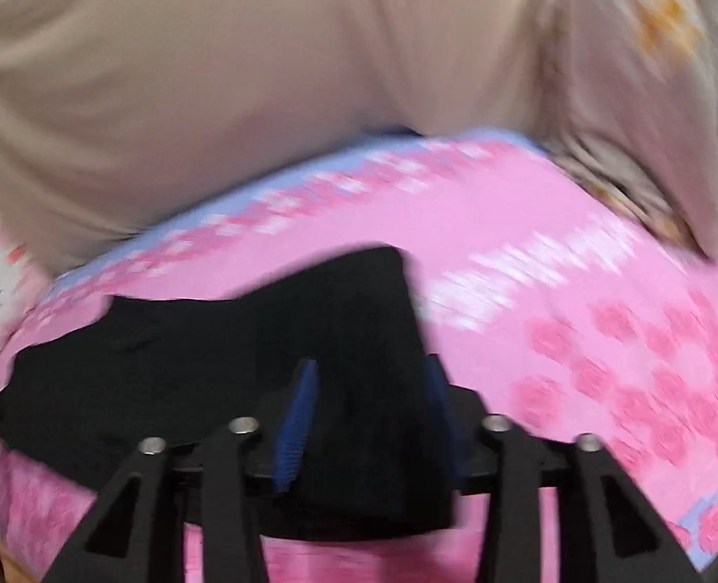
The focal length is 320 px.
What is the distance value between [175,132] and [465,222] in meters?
0.457

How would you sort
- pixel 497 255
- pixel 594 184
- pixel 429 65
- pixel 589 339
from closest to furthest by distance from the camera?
pixel 589 339
pixel 497 255
pixel 594 184
pixel 429 65

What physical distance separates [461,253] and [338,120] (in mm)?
373

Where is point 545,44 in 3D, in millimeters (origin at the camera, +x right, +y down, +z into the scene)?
(299, -405, 346)

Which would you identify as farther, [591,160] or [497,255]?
[591,160]

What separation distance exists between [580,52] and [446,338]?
463 mm

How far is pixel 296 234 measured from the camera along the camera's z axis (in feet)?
1.171

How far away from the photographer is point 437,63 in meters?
0.421

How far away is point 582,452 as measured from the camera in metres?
0.061

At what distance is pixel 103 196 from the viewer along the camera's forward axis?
474 millimetres

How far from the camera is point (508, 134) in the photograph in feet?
1.547

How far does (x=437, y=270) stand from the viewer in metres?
0.248

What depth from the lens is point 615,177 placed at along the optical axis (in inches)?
12.59

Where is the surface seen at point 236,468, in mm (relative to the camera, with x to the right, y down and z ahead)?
(-29, 42, 64)

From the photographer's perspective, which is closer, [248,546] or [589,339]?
[248,546]

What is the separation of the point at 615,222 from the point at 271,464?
1.077 ft

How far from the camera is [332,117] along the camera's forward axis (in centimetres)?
49.0
